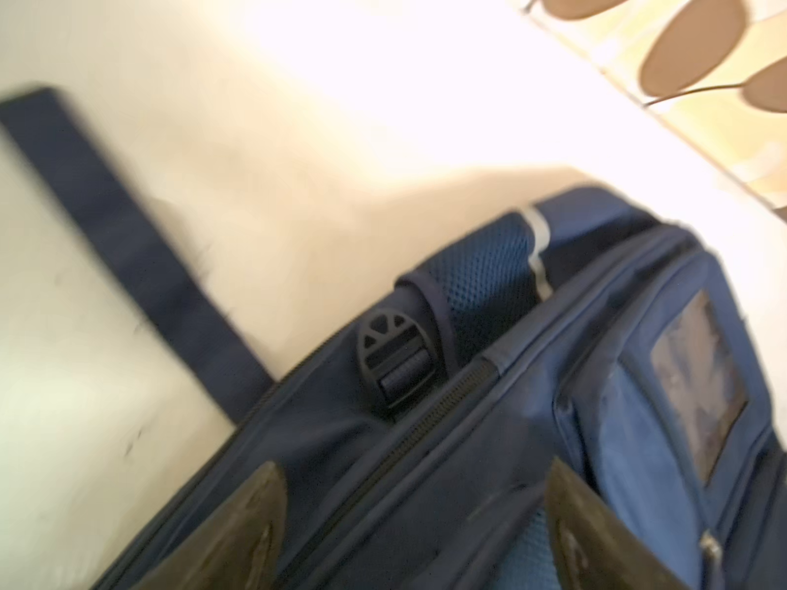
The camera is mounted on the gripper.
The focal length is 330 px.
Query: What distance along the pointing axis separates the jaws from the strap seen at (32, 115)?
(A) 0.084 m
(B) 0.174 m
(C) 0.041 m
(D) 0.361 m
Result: A
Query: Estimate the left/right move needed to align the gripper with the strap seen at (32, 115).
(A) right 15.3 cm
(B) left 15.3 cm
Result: B
